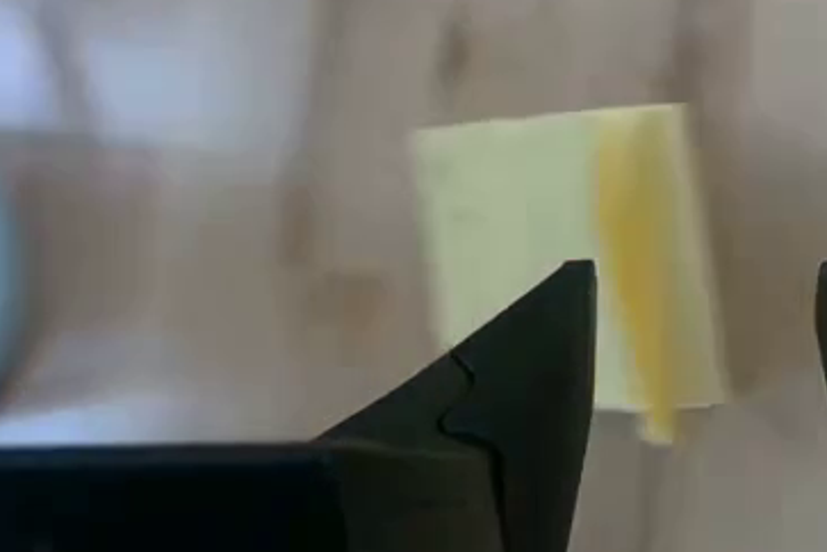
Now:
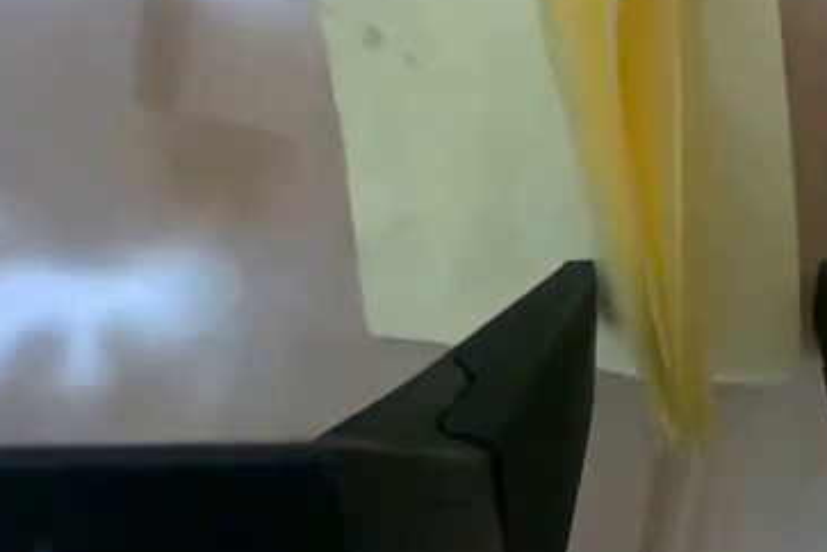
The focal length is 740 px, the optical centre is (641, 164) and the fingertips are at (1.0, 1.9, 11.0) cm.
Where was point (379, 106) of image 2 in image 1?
[465, 258]
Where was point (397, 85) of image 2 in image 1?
[479, 244]
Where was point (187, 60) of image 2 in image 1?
[319, 232]
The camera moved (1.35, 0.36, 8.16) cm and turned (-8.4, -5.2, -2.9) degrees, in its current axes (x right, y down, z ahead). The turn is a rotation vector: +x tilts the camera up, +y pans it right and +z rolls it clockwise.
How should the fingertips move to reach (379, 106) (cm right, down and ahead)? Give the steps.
In image 1: (465, 258)
Lens distortion: small
With the camera's turn undone = (465, 258) rotated by (8.4, 5.2, 2.9) degrees = (534, 141)
Disparity in x = 534 - 379 = 155 px
Pixels from centre = 534 - 641 = -107 px
Depth = (focal length × move right - pixels from centre × move ahead) / disparity = (740 × 1.35 - (-107) × 8.16) / 155 = (999 - (-873.12)) / 155 = 1872.12 / 155 = 12.1 cm
Right of the camera = (x - centre x) × depth / focal length = (379 - 641) × 12.1 / 740 = -4.3 cm
Down from the camera = (y - centre y) × depth / focal length = (106 - 164) × 12.1 / 740 = -0.9 cm
Offset = (right, down, depth) - fingertips = (-4.3, -0.9, 12.1) - (1.0, 1.9, 11.0) = (-5.3, -2.8, 1.1) cm
If I closed now, would that point be between the fingertips? no
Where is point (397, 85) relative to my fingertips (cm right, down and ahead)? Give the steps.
In image 1: (479, 244)
Lens distortion: small
With the camera's turn undone = (479, 244) rotated by (8.4, 5.2, 2.9) degrees = (548, 128)
Disparity in x = 548 - 397 = 151 px
Pixels from centre = 548 - 641 = -93 px
Depth = (focal length × move right - pixels from centre × move ahead) / disparity = (740 × 1.35 - (-93) × 8.16) / 151 = (999 - (-758.88)) / 151 = 1757.88 / 151 = 11.6 cm
Right of the camera = (x - centre x) × depth / focal length = (397 - 641) × 11.6 / 740 = -3.8 cm
Down from the camera = (y - centre y) × depth / focal length = (85 - 164) × 11.6 / 740 = -1.2 cm
Offset = (right, down, depth) - fingertips = (-3.8, -1.2, 11.6) - (1.0, 1.9, 11.0) = (-4.8, -3.1, 0.6) cm
If I closed now, would that point be between the fingertips? no
